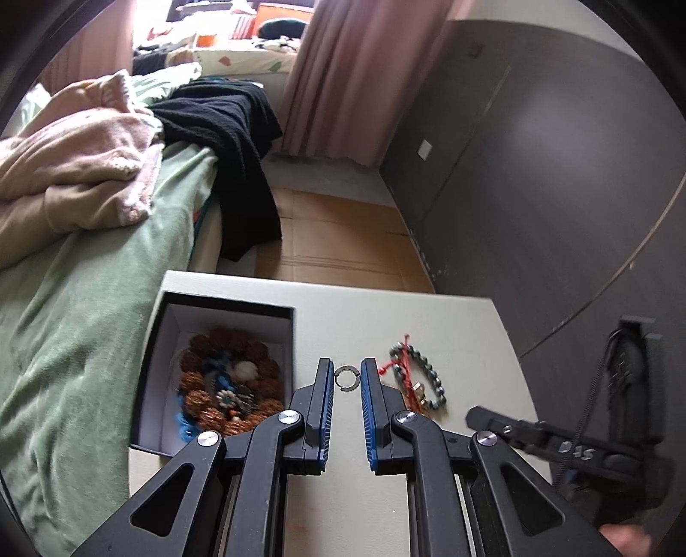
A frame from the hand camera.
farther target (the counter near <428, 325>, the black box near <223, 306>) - The counter.
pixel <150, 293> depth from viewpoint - 22.8 cm.
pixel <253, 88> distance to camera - 75.5 cm.
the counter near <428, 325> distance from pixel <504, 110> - 88.7 cm.
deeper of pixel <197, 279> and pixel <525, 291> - Pixel <525, 291>.
